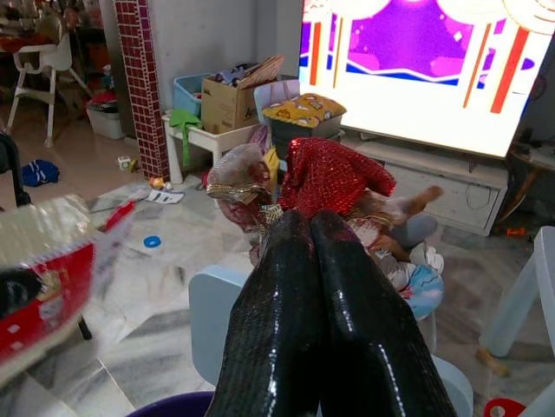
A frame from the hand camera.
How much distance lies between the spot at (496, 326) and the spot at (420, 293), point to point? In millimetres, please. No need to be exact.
roughly 320mm
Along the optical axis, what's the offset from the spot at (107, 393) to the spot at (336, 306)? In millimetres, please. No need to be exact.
roughly -907mm
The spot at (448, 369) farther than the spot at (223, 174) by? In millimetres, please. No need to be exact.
roughly 207mm
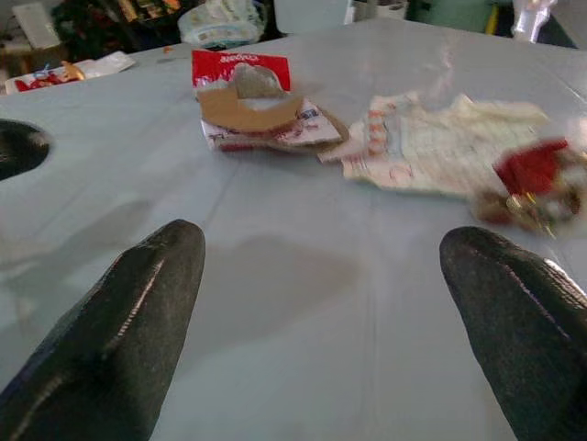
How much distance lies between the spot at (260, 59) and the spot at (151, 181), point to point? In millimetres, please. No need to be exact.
roughly 206mm
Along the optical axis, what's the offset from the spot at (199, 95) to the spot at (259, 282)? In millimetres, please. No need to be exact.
roughly -188mm
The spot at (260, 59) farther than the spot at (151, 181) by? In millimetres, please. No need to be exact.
roughly 124mm
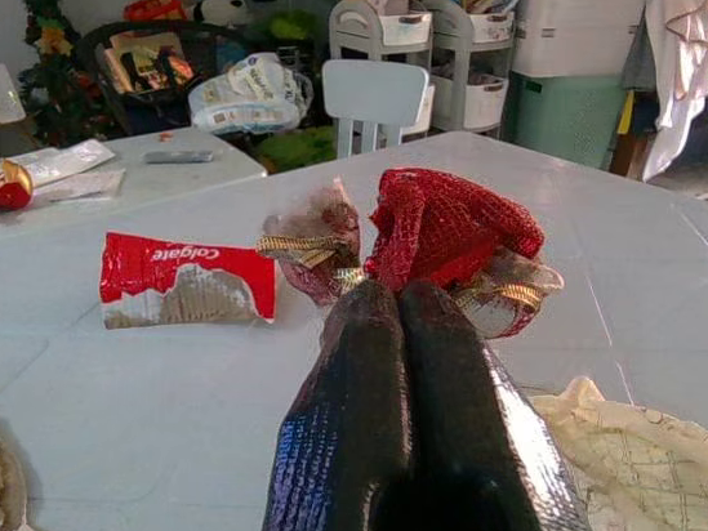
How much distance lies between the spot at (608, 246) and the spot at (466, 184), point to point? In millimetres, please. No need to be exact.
roughly 379mm
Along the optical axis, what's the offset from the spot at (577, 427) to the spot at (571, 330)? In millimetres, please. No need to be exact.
roughly 108mm
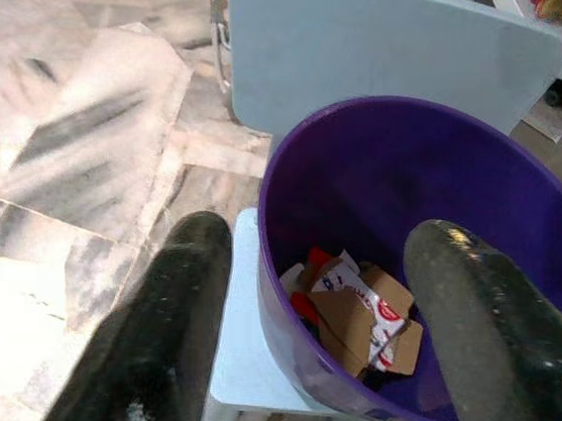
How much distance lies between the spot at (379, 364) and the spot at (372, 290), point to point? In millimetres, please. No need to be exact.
roughly 88mm
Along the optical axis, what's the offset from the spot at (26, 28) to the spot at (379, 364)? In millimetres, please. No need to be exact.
roughly -681mm
